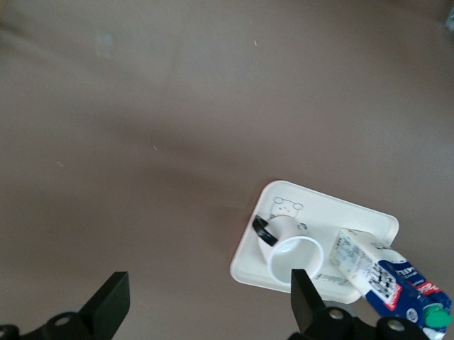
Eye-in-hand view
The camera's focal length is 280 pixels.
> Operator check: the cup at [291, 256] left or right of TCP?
right
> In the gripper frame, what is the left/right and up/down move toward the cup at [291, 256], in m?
right: 0.132m and down: 0.134m
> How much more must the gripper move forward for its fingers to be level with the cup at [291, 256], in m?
roughly 0.366m
